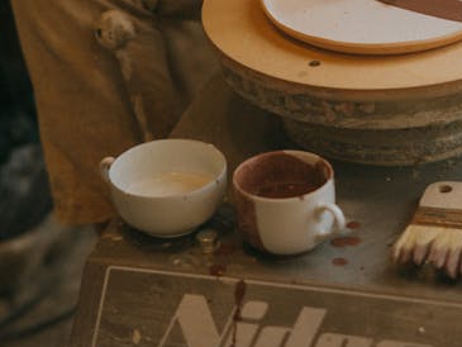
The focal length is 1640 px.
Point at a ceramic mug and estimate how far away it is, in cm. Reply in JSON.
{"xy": [166, 185], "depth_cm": 130.9}
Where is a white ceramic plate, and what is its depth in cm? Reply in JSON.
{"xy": [371, 24], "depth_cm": 136.6}
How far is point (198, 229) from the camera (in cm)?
129.1
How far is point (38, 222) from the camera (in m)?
1.890
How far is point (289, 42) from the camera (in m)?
1.364
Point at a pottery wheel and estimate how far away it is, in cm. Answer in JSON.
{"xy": [393, 82], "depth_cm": 128.3}
